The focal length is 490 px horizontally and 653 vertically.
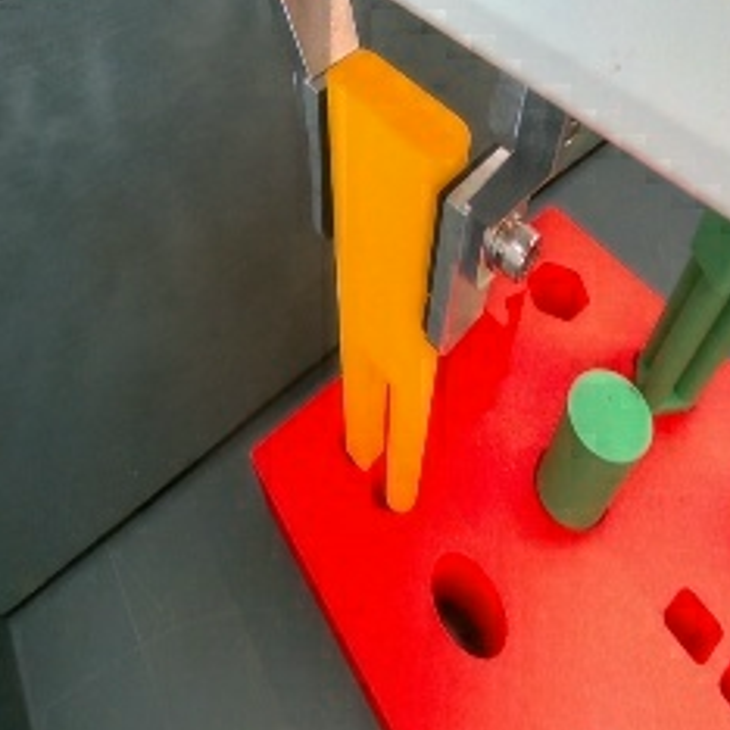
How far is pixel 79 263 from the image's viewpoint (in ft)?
0.85

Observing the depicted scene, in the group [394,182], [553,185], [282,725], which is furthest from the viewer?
[553,185]

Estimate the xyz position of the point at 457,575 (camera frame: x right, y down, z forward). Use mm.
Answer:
(43, 74, 230)

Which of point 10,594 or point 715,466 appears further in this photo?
point 10,594

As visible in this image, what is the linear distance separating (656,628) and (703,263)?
114 mm

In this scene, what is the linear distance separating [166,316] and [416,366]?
18.4 cm

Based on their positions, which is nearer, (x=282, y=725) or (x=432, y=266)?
(x=432, y=266)

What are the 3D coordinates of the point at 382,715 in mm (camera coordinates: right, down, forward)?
(7, 109, 202)

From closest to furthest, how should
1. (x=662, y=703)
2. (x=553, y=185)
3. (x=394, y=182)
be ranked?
(x=394, y=182), (x=662, y=703), (x=553, y=185)

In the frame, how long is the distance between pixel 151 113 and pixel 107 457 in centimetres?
14.6

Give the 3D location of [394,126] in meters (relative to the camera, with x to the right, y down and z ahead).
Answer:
(0.007, -0.041, 0.110)

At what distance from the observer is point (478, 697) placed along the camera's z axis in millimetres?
194

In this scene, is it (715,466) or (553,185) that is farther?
(553,185)

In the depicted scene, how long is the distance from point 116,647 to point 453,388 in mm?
202

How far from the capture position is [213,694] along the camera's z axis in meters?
0.24

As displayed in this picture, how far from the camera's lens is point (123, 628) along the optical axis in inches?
10.14

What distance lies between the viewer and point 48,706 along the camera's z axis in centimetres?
24.2

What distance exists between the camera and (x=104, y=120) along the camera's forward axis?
0.852 feet

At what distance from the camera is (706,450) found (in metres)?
0.24

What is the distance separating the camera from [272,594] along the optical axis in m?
0.26

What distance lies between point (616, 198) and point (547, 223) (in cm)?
12.7

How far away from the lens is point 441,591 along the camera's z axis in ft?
0.79

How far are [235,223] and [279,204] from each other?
29mm
